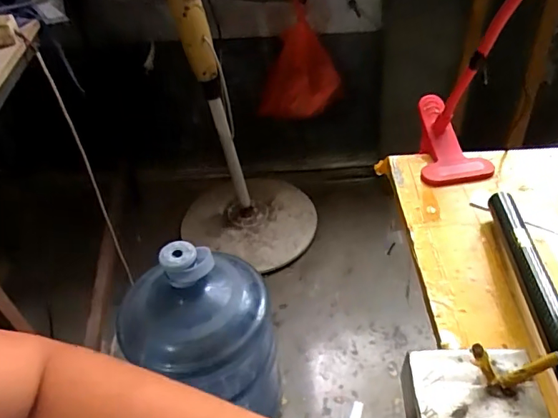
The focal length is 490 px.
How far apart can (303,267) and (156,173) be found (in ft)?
1.95

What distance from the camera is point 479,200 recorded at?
44.9 centimetres

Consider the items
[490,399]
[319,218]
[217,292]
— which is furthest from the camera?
[319,218]

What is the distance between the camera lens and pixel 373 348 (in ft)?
3.77

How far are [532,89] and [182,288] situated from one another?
3.502 feet

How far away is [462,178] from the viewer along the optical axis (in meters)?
0.47

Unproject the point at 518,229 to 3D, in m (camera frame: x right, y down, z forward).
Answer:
(0.191, 0.016, 0.380)

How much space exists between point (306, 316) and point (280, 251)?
0.20 m

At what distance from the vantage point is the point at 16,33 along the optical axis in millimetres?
826

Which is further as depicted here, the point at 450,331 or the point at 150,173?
the point at 150,173

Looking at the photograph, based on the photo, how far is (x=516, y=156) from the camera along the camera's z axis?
1.610 feet

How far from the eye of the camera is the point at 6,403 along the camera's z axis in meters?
0.28

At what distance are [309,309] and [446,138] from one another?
0.80m

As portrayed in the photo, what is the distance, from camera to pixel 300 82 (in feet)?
4.32

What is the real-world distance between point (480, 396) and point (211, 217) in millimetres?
1246

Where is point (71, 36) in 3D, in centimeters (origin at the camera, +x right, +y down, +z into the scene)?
(-49.5, -41.4, 122.3)

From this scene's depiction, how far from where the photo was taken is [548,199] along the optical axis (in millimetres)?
445

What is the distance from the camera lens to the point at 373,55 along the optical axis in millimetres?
1476

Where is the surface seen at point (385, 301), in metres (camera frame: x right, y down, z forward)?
(0.271, 0.234, 1.240)

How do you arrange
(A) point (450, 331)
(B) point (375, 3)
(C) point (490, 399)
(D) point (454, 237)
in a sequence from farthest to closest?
(B) point (375, 3) → (D) point (454, 237) → (A) point (450, 331) → (C) point (490, 399)

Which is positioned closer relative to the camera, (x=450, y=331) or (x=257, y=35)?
(x=450, y=331)

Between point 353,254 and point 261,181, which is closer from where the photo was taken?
point 353,254

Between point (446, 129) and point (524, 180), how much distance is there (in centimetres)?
9.2
